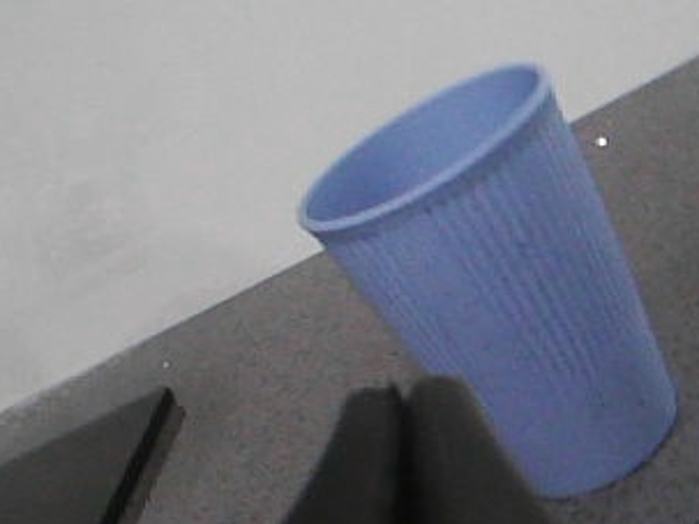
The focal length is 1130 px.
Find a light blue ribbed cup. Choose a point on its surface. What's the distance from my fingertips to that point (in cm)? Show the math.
Where the fingertips would meet: pixel (417, 468), depth ≈ 11.7 cm
Light blue ribbed cup: pixel (464, 220), depth ≈ 28.8 cm
Forward = object depth − fingertip depth = 28.8 − 11.7 = 17.1 cm
Right of the fingertips ≈ 1.3 cm
Down from the fingertips ≈ -1.7 cm
Straight-line distance = √(forward² + right² + down²) = √(17.1² + 1.3² + (-1.7)²) = 17.2 cm
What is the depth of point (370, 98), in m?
0.61
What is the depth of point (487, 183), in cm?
28.6
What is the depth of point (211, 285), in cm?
64.9
